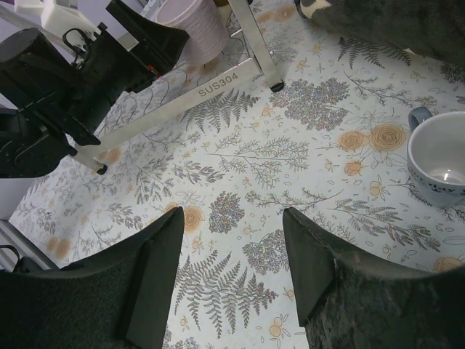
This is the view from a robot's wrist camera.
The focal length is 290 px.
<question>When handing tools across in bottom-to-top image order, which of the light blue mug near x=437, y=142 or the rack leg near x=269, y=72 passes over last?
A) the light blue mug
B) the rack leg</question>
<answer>B</answer>
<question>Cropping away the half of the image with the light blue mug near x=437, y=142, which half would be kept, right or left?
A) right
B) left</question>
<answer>B</answer>
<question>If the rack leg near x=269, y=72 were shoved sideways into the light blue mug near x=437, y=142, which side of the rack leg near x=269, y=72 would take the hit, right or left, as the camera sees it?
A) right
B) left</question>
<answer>A</answer>
